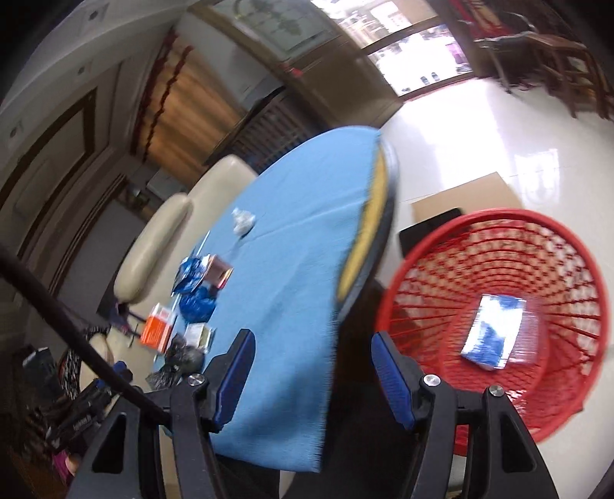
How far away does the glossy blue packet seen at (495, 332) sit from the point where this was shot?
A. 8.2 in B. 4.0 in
A
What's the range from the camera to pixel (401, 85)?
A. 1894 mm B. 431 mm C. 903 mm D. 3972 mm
A
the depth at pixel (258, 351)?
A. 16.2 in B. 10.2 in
B
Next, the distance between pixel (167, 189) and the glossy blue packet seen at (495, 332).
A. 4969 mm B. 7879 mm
A
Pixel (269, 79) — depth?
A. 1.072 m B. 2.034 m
B
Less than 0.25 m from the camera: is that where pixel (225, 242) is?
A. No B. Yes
A
